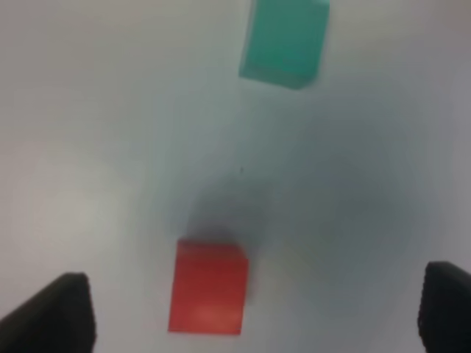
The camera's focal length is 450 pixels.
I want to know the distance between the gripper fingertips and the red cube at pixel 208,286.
5.0 inches
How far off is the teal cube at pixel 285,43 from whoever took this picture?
9.7 inches
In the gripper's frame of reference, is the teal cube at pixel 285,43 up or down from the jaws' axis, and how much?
1.8 inches up
